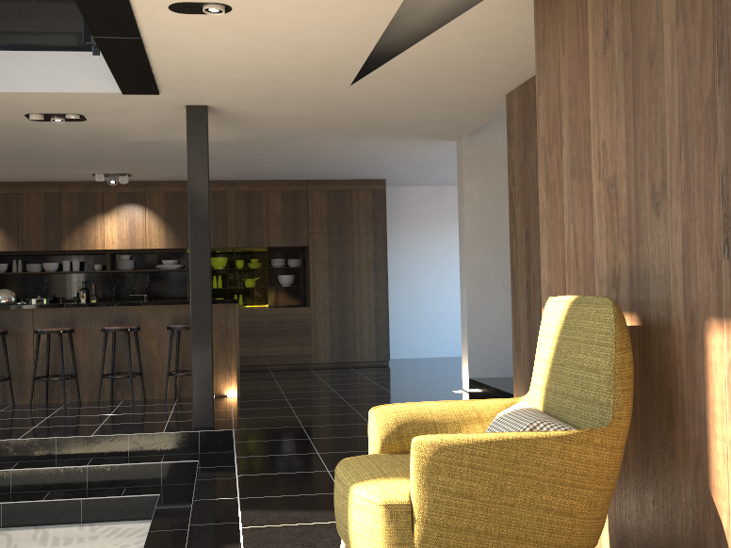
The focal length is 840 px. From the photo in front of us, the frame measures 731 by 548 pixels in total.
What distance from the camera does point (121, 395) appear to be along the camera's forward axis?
870 cm

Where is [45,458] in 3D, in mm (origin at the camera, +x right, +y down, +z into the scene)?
(-2539, 1463, 6524)

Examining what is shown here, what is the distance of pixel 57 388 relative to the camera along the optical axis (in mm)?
8598

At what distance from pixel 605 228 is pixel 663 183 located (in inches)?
18.6

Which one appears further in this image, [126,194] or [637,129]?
[126,194]

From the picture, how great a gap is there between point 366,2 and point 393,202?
8.56 meters

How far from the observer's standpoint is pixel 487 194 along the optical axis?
350 inches

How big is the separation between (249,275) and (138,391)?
375 cm

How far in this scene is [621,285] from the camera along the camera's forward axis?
3.28 meters

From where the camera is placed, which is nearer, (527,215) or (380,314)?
(527,215)

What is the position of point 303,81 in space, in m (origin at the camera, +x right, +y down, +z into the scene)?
(-0.46, -1.44, 6.24)

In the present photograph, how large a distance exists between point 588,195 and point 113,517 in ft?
14.2

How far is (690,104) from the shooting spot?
2.79m

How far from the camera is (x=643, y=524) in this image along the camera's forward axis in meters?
3.15

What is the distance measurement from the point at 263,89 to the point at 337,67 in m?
0.84

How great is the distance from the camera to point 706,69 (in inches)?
106

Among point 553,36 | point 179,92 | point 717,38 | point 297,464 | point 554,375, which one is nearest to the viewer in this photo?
point 717,38

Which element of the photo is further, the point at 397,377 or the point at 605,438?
the point at 397,377

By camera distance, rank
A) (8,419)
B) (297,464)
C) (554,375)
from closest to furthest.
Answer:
1. (554,375)
2. (297,464)
3. (8,419)

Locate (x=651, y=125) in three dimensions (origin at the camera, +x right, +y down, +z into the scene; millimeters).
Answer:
(1018, -529, 3030)

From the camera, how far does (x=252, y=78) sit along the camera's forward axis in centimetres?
611

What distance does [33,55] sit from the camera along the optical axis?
248 inches

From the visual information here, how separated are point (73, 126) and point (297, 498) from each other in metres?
4.67
